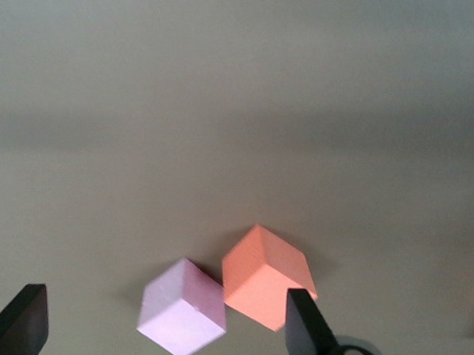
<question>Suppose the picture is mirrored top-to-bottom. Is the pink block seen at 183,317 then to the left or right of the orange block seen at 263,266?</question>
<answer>Left.</answer>
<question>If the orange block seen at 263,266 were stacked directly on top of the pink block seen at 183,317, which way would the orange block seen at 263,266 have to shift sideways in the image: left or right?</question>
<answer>Left.</answer>
